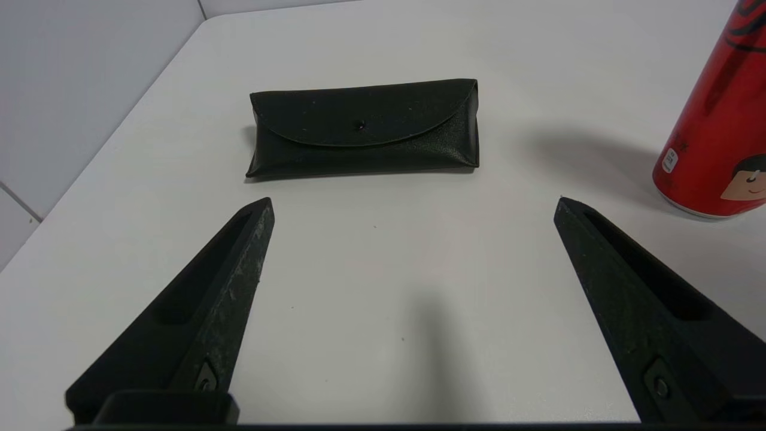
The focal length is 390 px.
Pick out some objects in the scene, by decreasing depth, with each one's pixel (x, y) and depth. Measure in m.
black leather glasses case: [426, 125]; 0.262 m
red soda can: [713, 161]; 0.193 m

